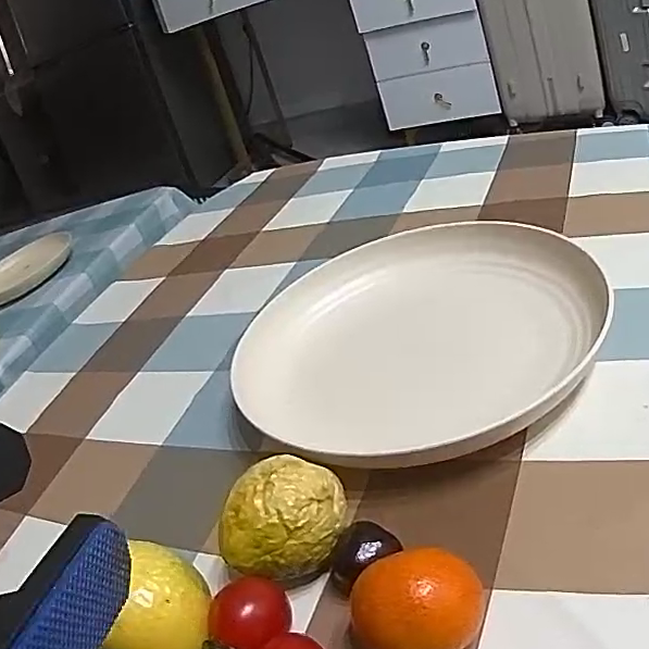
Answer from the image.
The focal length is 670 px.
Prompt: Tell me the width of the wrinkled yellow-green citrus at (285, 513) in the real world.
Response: approx. 4.4 centimeters

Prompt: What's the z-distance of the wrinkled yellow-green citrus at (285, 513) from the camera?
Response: approx. 23.4 centimeters

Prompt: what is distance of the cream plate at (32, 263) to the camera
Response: approx. 95.6 centimeters

